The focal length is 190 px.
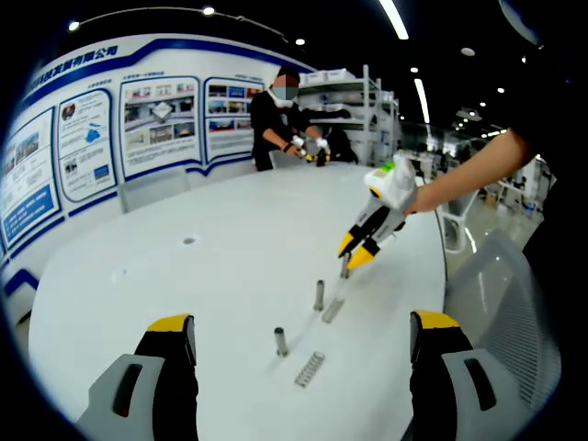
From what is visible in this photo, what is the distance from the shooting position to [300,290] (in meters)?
0.333

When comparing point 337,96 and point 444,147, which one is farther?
point 444,147

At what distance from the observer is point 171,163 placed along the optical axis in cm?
170.6

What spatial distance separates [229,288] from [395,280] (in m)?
0.320

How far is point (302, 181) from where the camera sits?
3.493 ft

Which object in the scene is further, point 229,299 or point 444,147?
point 444,147

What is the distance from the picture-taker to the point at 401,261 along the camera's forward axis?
0.399 m

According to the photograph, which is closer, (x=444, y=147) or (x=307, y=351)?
(x=307, y=351)

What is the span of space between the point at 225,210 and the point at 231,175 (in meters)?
1.939

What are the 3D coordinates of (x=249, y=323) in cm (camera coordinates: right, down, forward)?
(-7.6, 15.0, 26.3)

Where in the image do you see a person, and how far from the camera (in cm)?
[287, 129], 145.1 cm

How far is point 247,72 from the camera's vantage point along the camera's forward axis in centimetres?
196.2

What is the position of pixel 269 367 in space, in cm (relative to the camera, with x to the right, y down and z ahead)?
(-3.8, 18.2, 20.0)

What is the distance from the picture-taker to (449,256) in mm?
814

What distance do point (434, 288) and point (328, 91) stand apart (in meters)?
3.012

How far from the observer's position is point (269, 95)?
131.6 centimetres

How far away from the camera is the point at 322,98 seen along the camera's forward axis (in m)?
3.191

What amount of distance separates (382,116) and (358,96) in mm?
586
